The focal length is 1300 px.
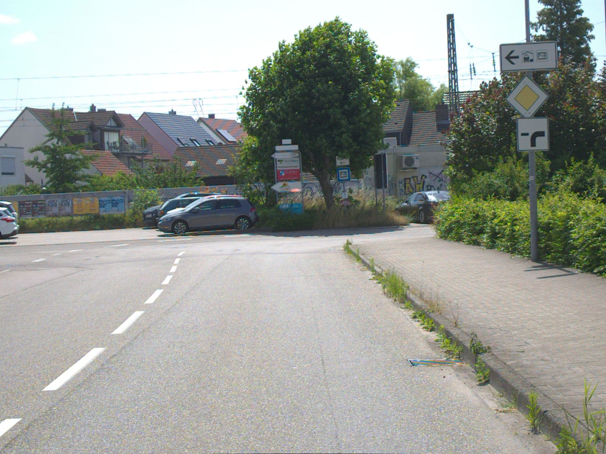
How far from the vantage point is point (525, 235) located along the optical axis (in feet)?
87.5

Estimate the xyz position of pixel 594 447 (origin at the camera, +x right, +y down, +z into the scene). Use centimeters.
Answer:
(155, 117, 692)

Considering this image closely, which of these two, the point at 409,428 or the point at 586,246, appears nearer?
the point at 409,428

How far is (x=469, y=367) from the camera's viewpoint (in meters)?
11.5

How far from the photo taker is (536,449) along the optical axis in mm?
7814

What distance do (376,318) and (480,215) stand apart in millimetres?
16682

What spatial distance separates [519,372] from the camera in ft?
33.1

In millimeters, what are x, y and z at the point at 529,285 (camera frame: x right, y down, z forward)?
(3172, 812, 18157)

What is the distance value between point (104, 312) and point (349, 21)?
40356mm

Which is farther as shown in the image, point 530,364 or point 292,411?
point 530,364

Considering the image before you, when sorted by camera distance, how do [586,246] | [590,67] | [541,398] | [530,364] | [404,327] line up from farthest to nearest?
[590,67], [586,246], [404,327], [530,364], [541,398]

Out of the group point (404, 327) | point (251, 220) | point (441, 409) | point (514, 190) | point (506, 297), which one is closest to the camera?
point (441, 409)

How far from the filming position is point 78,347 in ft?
45.2

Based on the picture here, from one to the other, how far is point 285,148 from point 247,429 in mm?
49064

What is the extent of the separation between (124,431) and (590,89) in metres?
29.2

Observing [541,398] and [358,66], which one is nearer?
[541,398]

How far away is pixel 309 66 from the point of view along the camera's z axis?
183 feet

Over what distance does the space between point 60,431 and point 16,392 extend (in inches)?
83.9

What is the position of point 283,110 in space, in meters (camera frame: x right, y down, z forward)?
(-0.85, -4.96, 55.51)

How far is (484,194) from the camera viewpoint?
115ft

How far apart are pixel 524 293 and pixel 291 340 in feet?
13.9

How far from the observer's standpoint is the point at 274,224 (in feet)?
180

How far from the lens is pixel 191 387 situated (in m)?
10.6
